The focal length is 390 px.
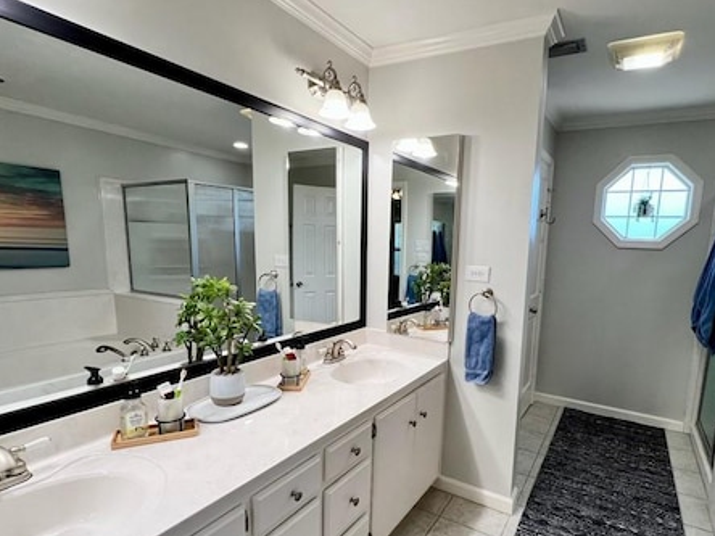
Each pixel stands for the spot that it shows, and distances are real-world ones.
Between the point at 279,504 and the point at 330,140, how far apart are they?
1.77m

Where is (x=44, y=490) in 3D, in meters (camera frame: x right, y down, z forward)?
(-0.78, 0.57, 1.04)

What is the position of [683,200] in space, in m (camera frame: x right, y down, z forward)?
(2.52, -0.51, 2.82)

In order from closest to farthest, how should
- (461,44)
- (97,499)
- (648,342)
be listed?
(97,499) < (461,44) < (648,342)

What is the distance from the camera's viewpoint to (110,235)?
140 cm

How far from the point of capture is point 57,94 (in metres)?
1.30

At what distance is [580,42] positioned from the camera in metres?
2.01

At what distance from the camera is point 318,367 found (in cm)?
202

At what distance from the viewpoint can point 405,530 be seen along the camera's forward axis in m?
1.93

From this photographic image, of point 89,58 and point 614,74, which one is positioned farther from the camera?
point 614,74

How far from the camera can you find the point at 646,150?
2942 millimetres

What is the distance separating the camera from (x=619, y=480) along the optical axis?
2237 mm

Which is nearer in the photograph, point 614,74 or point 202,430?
point 202,430

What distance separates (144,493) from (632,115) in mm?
3734

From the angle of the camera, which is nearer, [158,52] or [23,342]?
[23,342]

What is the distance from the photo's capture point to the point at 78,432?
49.2 inches

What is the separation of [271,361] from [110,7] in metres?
1.38

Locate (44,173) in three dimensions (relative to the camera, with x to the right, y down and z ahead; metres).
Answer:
(-0.89, -0.26, 1.29)

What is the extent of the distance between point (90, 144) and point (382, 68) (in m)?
1.58

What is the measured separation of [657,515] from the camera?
191 centimetres

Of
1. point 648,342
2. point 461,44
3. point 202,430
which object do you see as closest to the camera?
point 202,430

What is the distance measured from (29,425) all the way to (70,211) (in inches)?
24.9

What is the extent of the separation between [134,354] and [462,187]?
165 centimetres
